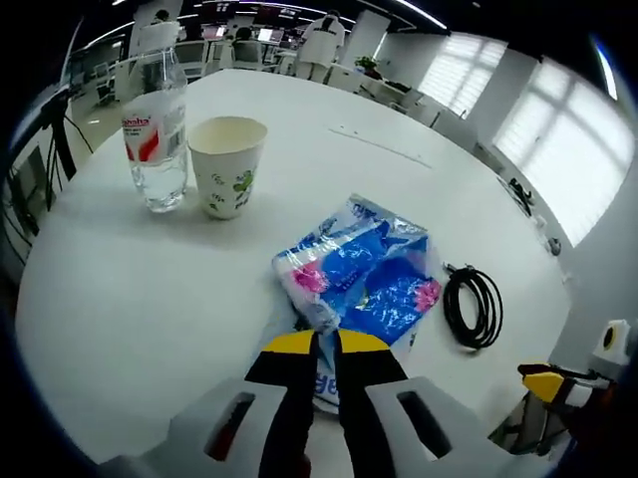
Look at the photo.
The distance from the camera to the point at (x=418, y=67) is 3.23 meters.
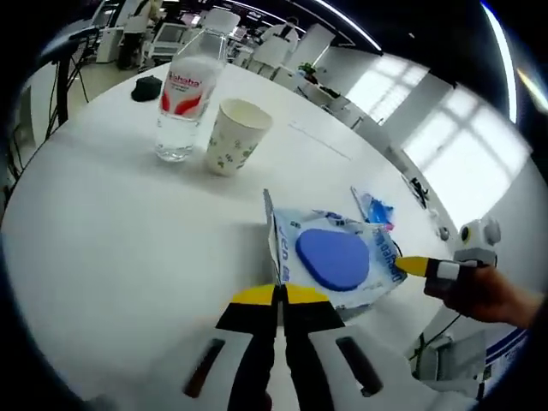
The distance from the camera to the point at (x=300, y=68) is 2.89 meters.
